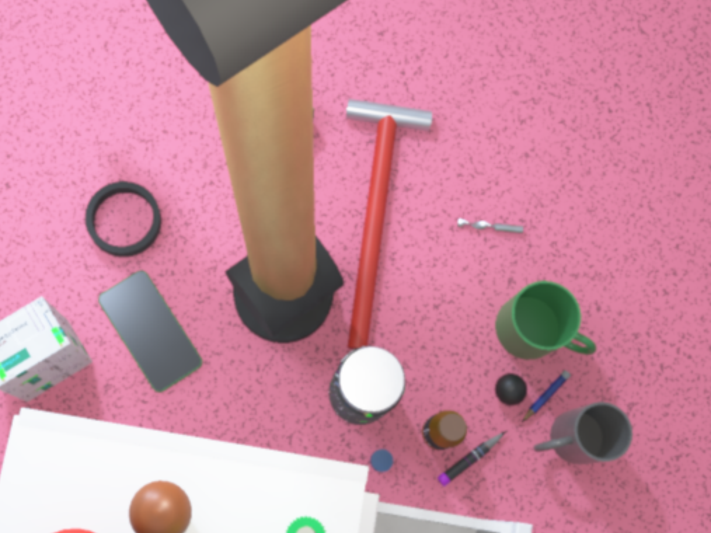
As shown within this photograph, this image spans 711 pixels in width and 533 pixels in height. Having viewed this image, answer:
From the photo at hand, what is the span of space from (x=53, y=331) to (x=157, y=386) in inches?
7.16

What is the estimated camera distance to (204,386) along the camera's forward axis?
1257mm

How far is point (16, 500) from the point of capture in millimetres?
669

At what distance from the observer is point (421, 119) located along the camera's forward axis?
1332mm

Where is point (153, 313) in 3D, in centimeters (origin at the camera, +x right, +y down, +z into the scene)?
(-25.1, 5.8, 126.4)

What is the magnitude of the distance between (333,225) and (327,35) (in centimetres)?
26.4

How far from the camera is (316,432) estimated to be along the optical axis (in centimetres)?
125.7

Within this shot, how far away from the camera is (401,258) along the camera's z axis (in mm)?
1315

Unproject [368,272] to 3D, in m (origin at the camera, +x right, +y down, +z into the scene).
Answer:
(0.015, 0.008, 1.281)

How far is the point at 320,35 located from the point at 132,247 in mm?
384

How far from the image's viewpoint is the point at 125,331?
125.6cm

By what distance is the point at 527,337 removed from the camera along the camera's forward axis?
130.2 centimetres

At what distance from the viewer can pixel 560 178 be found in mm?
1358

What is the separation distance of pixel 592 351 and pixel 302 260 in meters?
0.410

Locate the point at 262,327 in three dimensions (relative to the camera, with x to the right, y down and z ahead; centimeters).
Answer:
(-11.0, 7.2, 121.1)

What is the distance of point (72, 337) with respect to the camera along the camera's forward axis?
1.172 meters

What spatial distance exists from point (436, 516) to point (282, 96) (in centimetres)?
38.9
